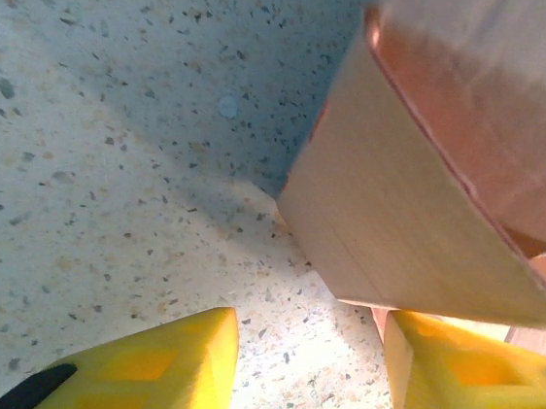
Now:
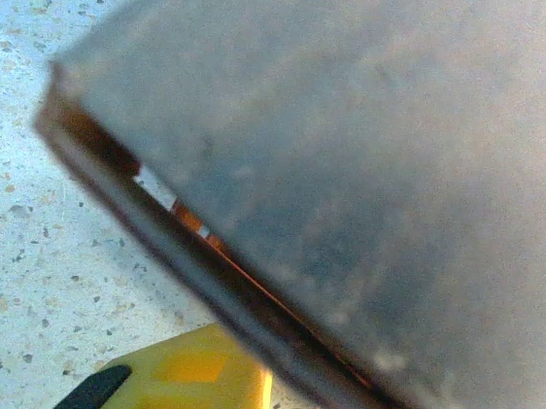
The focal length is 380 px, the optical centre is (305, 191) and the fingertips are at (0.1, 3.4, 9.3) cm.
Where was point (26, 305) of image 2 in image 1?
[87, 263]
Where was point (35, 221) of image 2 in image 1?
[80, 186]
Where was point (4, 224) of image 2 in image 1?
[50, 191]
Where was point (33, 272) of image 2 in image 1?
[87, 233]
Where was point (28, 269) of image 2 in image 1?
[82, 231]
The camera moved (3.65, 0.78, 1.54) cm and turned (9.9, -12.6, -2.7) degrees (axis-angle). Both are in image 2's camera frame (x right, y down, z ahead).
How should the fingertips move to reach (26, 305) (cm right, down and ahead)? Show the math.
Same point in image 1: (87, 263)
Lens distortion: small
With the camera's turn undone = (87, 263) rotated by (-9.9, 12.6, 2.7) degrees = (176, 316)
Disparity in x = 176 − 26 = 150 px
Pixels from centre = 176 − 305 = -129 px
Depth = (focal length × move right − pixels from centre × move ahead) ÷ disparity = (380 × 3.65 − (-129) × 1.54) ÷ 150 = (1387 − (-198.66)) ÷ 150 = 1585.66 ÷ 150 = 10.6 cm
Right of the camera = (x − centre x) × depth ÷ focal length = (26 − 305) × 10.6 ÷ 380 = -7.8 cm
Down from the camera = (y − centre y) × depth ÷ focal length = (305 − 191) × 10.6 ÷ 380 = 3.2 cm
From the fingertips = (right, down, depth) − fingertips = (-7.8, 3.2, 10.6) − (0.1, 3.4, 9.3) = (-7.9, -0.2, 1.3) cm
Would closing now pinch that exact spot? no
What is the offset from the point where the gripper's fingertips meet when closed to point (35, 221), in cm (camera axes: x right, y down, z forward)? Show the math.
Same point in image 1: (80, 186)
Lens distortion: small
With the camera's turn undone = (80, 186) rotated by (-9.9, 12.6, 2.7) degrees = (179, 242)
Disparity in x = 179 − 35 = 144 px
Pixels from centre = 179 − 305 = -126 px
Depth = (focal length × move right − pixels from centre × move ahead) ÷ disparity = (380 × 3.65 − (-126) × 1.54) ÷ 144 = (1387 − (-194.04)) ÷ 144 = 1581.04 ÷ 144 = 11.0 cm
Right of the camera ≈ -8.0 cm
Down from the camera ≈ 0.9 cm
From the fingertips = (right, down, depth) − fingertips = (-8.0, 0.9, 11.0) − (0.1, 3.4, 9.3) = (-8.1, -2.5, 1.7) cm
Would closing now pinch that exact spot? no
